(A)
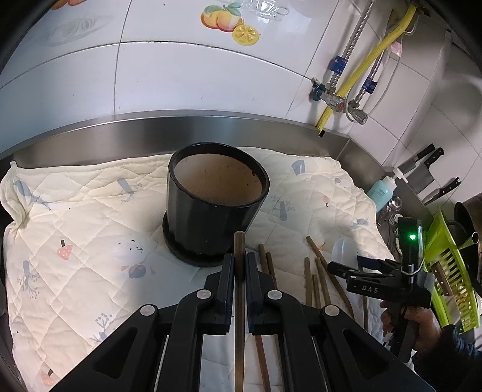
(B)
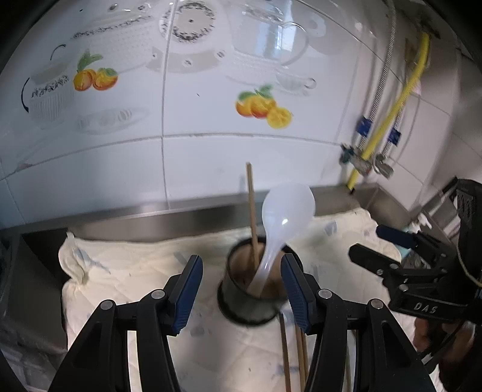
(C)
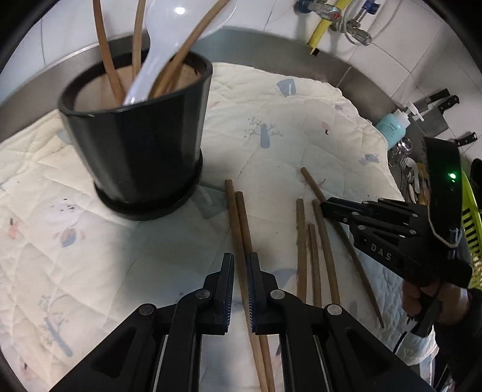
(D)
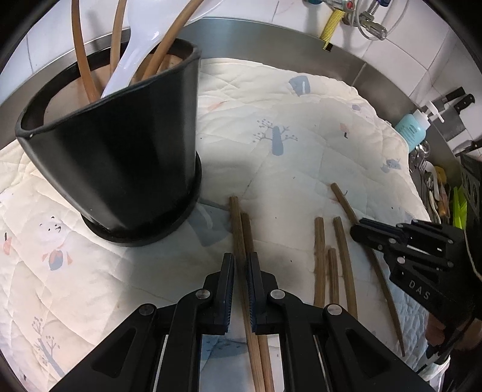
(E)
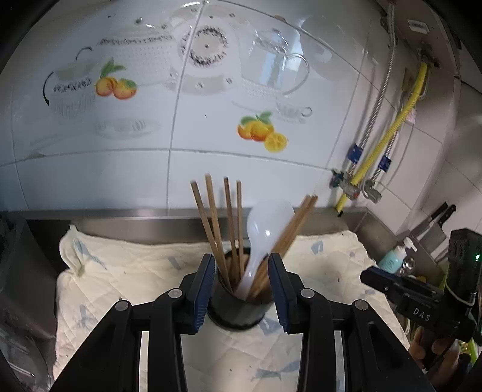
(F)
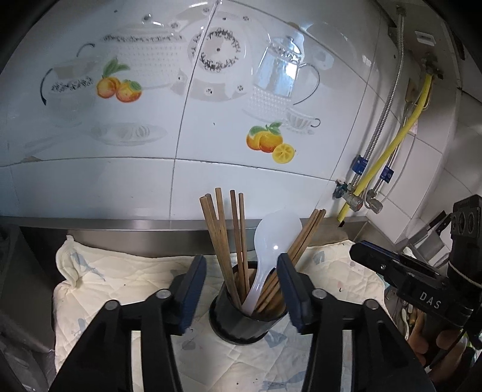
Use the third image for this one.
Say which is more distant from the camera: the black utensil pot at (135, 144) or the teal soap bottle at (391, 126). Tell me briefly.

The teal soap bottle.

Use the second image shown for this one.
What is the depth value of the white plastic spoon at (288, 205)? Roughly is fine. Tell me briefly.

Maybe 250 mm.

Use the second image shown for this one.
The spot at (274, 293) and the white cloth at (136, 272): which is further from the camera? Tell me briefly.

The white cloth at (136, 272), it's more distant.

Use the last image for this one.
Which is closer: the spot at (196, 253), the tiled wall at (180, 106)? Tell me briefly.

The closer one is the tiled wall at (180, 106).

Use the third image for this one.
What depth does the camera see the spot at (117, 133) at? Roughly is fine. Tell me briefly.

Its depth is about 67 mm.

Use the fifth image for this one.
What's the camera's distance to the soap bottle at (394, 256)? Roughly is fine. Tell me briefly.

About 410 mm from the camera.

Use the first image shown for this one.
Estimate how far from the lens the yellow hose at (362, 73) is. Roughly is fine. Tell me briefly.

Approximately 270 mm.

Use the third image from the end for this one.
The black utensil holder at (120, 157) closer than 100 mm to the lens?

Yes.

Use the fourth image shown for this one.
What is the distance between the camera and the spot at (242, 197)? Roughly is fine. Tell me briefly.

The depth is 156 mm.

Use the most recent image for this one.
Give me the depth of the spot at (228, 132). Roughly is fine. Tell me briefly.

249 mm.

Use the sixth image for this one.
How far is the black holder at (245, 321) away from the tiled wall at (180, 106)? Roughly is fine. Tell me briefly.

Roughly 286 mm.

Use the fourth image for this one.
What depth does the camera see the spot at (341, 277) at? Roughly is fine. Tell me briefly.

Close to 138 mm.

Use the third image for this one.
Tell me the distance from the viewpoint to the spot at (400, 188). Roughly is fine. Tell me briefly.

About 317 mm.

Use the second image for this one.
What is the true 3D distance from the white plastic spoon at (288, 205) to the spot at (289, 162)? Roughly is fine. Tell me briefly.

They're about 119 mm apart.

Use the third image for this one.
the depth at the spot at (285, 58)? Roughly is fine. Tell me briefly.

Its depth is about 251 mm.

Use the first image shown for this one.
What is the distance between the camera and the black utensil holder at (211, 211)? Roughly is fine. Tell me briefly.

150 mm, roughly.

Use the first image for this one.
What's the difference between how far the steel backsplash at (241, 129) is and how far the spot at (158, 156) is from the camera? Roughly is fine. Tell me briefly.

The gap is 48 mm.

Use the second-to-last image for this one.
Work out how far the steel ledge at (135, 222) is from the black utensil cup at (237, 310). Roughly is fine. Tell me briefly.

Roughly 214 mm.

